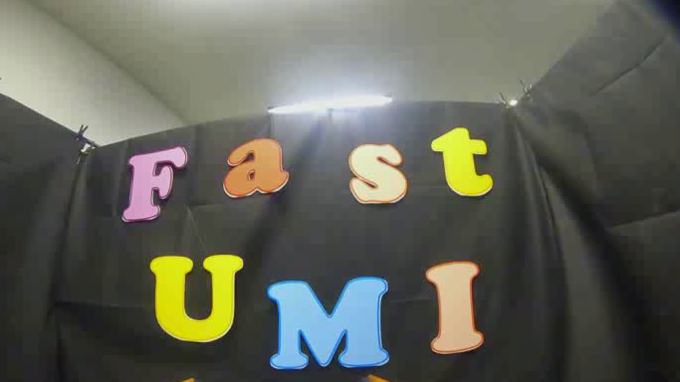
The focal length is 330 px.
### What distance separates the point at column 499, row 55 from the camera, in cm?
Roughly 219.6 cm.

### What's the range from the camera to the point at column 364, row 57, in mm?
Roughly 2409 mm.

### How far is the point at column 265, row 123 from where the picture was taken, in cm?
Roughly 120.1 cm.

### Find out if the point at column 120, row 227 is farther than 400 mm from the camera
Yes.

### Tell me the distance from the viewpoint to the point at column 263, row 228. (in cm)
Roughly 96.8 cm.

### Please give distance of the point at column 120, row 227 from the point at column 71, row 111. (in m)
Roughly 1.446 m.

